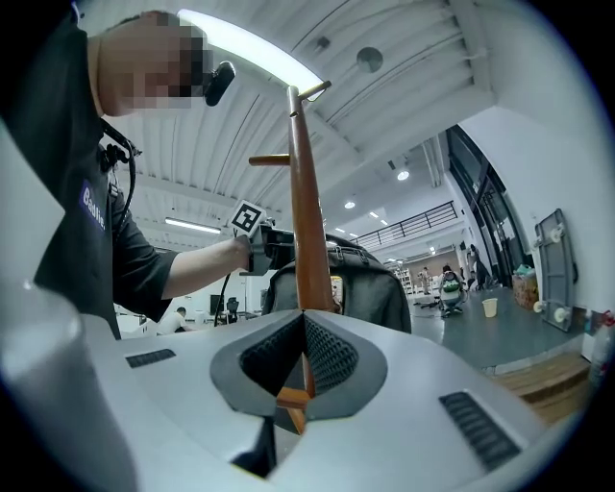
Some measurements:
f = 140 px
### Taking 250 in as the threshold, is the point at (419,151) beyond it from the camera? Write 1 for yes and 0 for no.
0

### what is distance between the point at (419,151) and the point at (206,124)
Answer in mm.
5330 mm

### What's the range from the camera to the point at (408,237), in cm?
497.4 cm

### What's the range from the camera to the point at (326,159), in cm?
184.7 cm

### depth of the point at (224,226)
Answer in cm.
303.6 cm

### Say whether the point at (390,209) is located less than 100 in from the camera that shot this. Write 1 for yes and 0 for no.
0

